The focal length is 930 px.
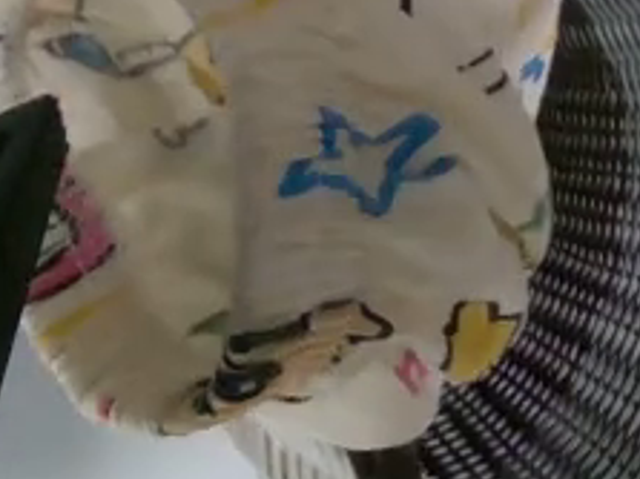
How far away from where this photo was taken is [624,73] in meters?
0.55

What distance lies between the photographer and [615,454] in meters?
0.57

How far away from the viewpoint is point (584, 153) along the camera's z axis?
615 mm

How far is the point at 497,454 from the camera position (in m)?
0.62

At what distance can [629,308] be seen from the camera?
59.6 cm

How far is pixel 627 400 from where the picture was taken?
58.0cm
